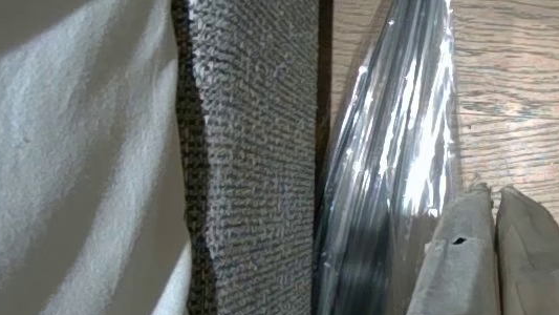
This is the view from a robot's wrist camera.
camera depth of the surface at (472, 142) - 53.9 cm.
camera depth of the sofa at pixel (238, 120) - 28.6 cm.
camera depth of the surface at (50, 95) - 16.9 cm.
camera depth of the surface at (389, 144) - 51.2 cm.
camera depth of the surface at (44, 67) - 16.9 cm.
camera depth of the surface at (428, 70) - 52.6 cm.
